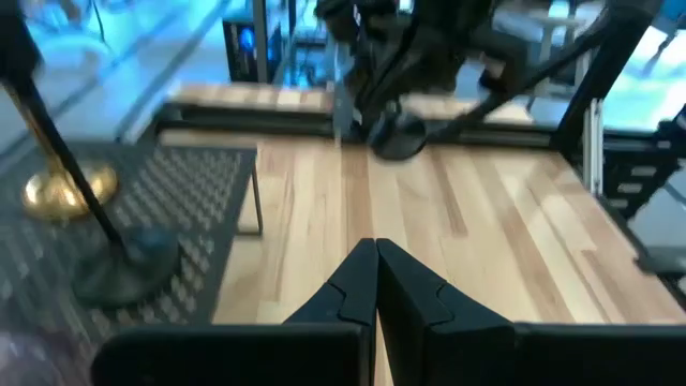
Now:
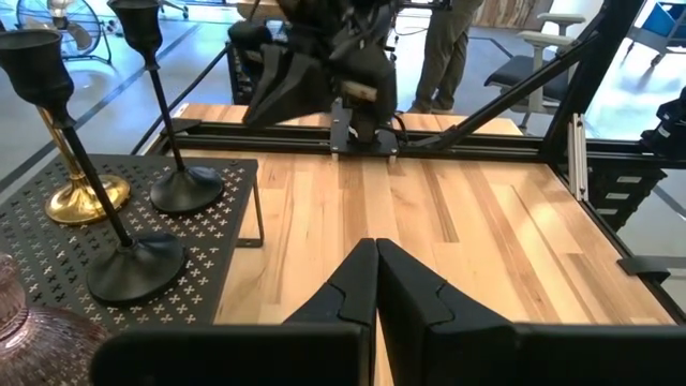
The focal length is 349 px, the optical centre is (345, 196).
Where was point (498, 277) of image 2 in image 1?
[510, 274]
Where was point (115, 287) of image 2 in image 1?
[102, 290]
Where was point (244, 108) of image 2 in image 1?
[243, 88]
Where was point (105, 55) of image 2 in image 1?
[97, 28]
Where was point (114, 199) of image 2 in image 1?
[99, 193]
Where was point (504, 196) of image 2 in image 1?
[515, 188]
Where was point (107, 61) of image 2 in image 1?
[100, 36]
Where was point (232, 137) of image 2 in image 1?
[229, 120]
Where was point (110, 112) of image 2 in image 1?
[104, 89]
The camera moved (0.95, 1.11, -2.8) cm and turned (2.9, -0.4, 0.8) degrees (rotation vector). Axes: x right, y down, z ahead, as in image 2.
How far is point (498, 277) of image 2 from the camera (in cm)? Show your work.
Match in image 1: (510, 274)
Lens distortion: small
Without the rotation = (510, 274) rotated by (-2.9, 0.4, -0.8) degrees = (516, 291)
Parallax in x = 516 - 498 = 18 px
Pixels from centre = 516 - 345 = 171 px
Depth = (focal length · move right - pixels from centre · move ahead) / parallax = (349 · 0.95 - 171 · (-2.8)) / 18 = (331.55 - (-478.8)) / 18 = 810.35 / 18 = 45.0 cm
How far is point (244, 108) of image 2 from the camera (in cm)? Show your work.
Match in image 1: (243, 88)
Lens distortion: small
Without the rotation = (243, 88) rotated by (-2.9, 0.4, -0.8) degrees = (246, 109)
Parallax in x = 246 - 244 = 2 px, too small to triangulate
Depth by eye ≈ 79.3 cm
